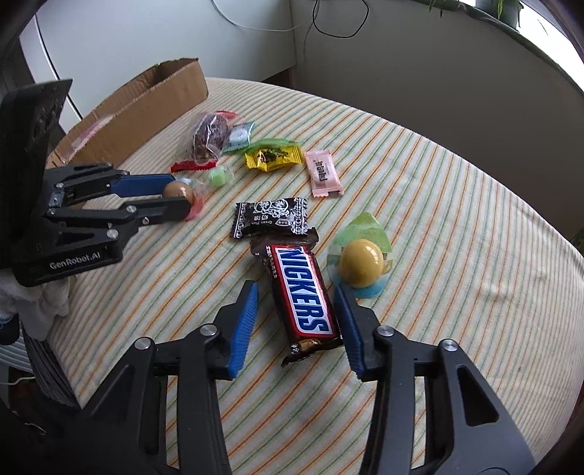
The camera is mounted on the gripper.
Considering only the image's vertical axis, the way the yellow packet at x=272, y=159 lies from the yellow round candy at x=361, y=267 is up.
Judged by distance to the camera, the yellow packet at x=272, y=159 versus the yellow round candy at x=361, y=267 is farther.
Taking the worktop at x=456, y=219 as reference, the yellow packet at x=272, y=159 appears on the left side in the photo.
Vertical direction of the yellow round candy at x=361, y=267 from the pink packet at x=323, y=174 in the frame: down
Taking the black packet at x=272, y=217 as reference, the worktop at x=456, y=219 appears on the right side in the photo.
Horizontal move in the image needed to bring the worktop at x=456, y=219 to the yellow round candy at x=361, y=267: left.
To reach the worktop at x=456, y=219, the pink packet at x=323, y=174 would have to move horizontally in the image, toward the right.
